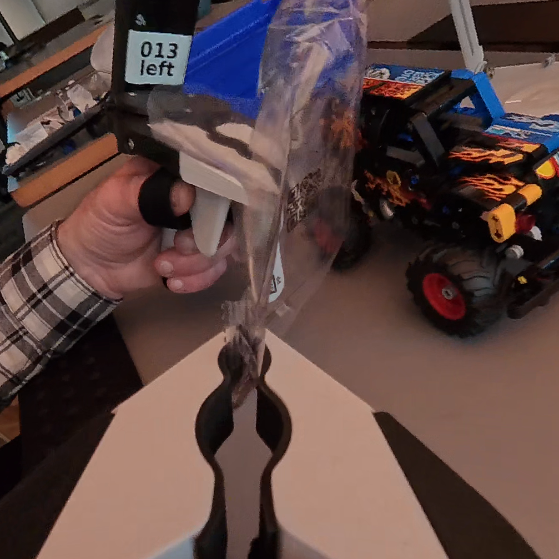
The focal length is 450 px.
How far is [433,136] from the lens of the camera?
0.26 meters

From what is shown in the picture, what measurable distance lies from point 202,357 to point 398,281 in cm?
23.8

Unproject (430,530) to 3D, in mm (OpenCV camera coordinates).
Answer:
(24, 40, 66)

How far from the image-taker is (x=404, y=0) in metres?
0.86

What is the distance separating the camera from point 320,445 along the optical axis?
0.08m

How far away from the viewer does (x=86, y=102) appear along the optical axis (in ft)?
3.30

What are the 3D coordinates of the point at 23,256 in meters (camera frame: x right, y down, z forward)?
(-0.187, -0.014, 0.321)

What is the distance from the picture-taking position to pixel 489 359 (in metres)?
0.25

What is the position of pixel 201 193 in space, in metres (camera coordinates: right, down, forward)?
(-0.043, -0.043, 0.252)

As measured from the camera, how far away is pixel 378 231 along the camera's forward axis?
38.0 cm

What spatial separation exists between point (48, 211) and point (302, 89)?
712mm

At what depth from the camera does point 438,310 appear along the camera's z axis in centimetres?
27.1

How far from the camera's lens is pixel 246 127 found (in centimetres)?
28.4

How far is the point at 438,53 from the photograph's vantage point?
2.063 feet
